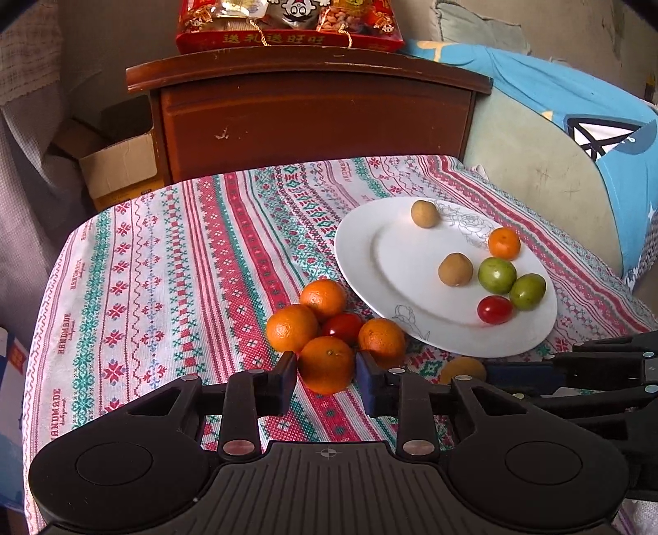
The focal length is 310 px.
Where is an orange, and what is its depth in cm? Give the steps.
Position in the image: (325, 363)
Edge pixels: (315, 338), (338, 391)
Size in the image = sqrt((338 - 315)^2 + (391 - 338)^2) = 58 px
Physical size: about 3.1 cm
Depth = focal length * physical size / size in the image = 310 * 3.1 / 58 = 16.6 cm
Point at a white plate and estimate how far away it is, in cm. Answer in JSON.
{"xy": [389, 259], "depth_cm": 25.0}
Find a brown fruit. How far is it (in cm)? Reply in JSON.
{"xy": [455, 270], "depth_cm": 21.8}
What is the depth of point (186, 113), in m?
0.26
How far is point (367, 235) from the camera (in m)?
0.26
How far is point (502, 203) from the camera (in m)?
0.36
